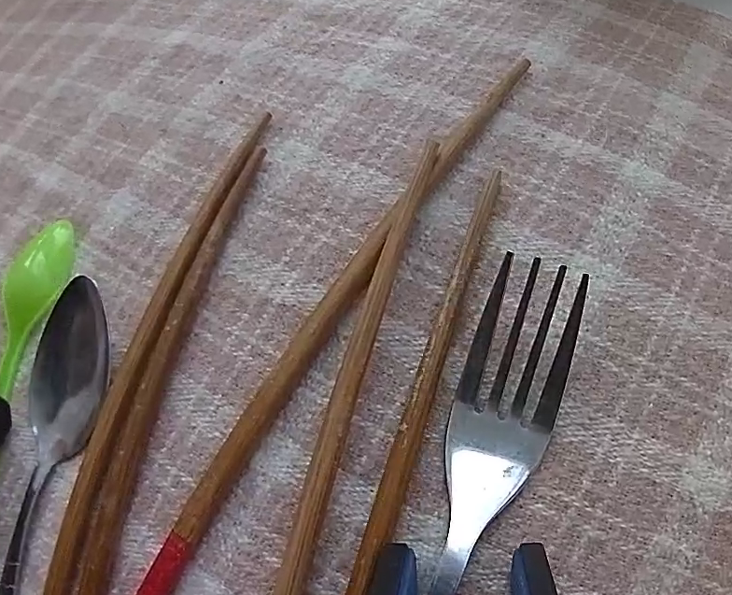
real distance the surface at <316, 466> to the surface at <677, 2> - 22.3 cm
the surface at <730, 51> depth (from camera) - 17.4 cm
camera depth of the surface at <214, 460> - 13.3 cm
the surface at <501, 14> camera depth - 19.5 cm
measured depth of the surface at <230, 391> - 14.5 cm
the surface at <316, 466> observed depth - 12.7 cm
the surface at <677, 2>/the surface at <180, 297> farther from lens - The surface at <677, 2>
